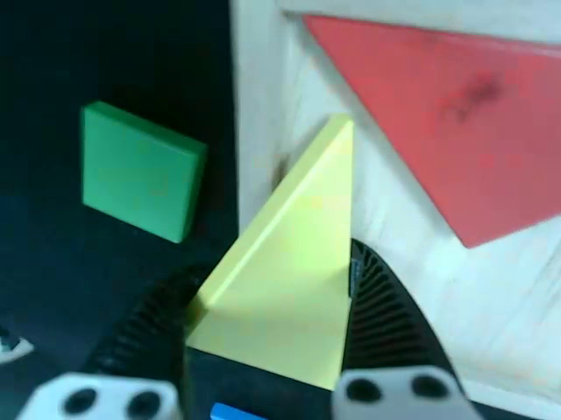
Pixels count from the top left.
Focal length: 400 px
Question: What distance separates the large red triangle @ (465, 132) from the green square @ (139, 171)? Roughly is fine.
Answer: 0.09 m.

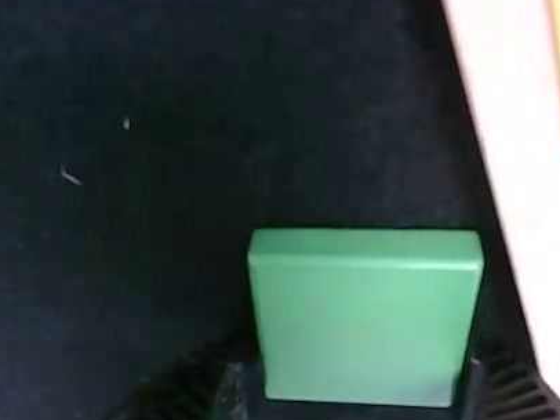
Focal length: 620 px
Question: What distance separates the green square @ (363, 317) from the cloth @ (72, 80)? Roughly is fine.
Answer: 0.06 m.

